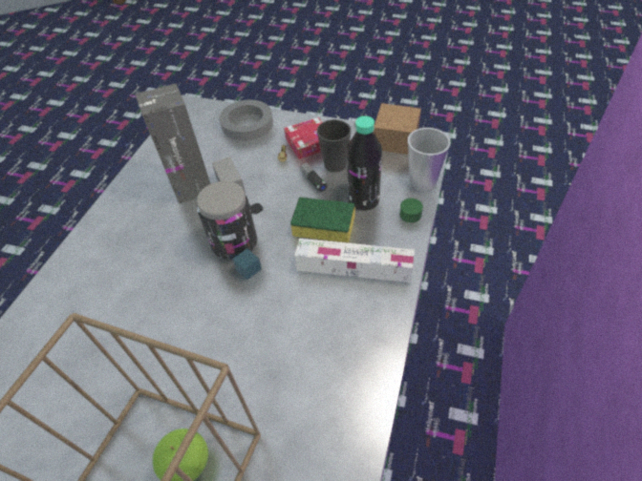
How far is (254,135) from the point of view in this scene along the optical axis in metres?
1.057

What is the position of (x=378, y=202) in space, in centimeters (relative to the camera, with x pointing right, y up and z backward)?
(11.1, 7.2, -92.2)

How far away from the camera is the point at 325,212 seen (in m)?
0.868

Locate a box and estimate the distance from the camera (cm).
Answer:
(354, 260), 78.7 cm

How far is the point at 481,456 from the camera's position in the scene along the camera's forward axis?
4.247 feet

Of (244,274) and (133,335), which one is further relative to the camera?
(244,274)

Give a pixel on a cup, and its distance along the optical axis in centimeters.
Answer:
(426,163), 87.1 centimeters

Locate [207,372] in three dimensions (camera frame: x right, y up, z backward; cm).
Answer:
(-16.5, -19.4, -72.7)

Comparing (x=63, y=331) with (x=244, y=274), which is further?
(x=244, y=274)

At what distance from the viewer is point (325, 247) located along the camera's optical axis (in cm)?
80.7

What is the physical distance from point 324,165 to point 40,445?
0.653m

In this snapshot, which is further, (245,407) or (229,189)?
(229,189)

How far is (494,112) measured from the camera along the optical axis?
7.370 feet

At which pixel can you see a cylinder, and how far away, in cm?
(411,210), 87.5 cm

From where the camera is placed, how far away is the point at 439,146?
90.8 cm

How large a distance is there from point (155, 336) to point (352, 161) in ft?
1.391

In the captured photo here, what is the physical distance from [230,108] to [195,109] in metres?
0.100

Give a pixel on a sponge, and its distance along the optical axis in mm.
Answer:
[323,219], 857 mm

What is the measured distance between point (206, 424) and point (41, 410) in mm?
359

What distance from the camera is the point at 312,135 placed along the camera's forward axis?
101.8 cm

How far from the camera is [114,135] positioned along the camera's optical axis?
2275mm
